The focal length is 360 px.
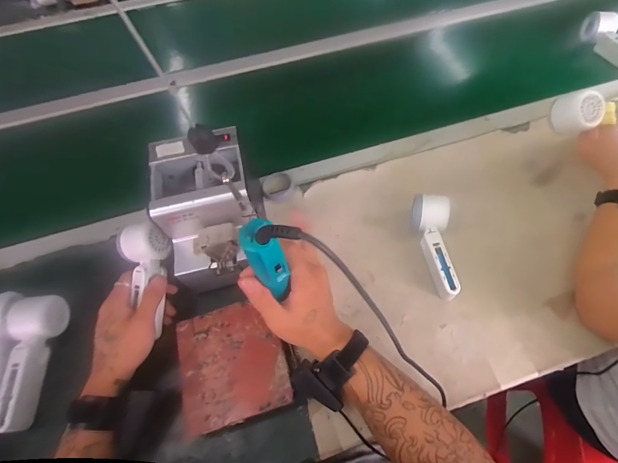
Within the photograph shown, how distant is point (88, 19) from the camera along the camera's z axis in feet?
2.875

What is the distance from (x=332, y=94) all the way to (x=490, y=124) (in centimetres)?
31.6

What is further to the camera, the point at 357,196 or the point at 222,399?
the point at 357,196

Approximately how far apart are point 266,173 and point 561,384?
703mm

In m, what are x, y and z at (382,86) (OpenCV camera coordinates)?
(0.166, -0.325, 0.786)

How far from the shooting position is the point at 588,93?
0.464 metres

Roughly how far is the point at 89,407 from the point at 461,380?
0.451m

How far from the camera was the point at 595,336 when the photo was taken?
1.459 ft

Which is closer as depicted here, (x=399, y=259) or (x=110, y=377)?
(x=110, y=377)

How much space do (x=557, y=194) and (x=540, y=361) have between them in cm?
27.5

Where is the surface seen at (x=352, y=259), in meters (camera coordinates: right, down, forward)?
(0.070, 0.043, 0.555)

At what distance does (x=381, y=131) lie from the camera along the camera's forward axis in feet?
2.541

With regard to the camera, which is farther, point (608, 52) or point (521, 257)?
point (608, 52)

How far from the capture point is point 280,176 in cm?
63.0

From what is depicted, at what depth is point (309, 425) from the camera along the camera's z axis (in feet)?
1.481

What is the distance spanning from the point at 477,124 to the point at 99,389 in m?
0.704

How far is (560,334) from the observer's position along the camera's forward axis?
456 millimetres

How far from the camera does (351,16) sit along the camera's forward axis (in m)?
1.181

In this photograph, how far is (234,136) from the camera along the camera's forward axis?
50.3 cm

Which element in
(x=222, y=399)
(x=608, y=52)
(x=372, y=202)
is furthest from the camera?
(x=608, y=52)

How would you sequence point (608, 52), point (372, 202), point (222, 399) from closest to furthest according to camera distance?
point (222, 399), point (372, 202), point (608, 52)

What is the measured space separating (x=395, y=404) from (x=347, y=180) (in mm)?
358

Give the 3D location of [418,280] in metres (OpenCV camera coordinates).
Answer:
(0.167, 0.073, 0.522)
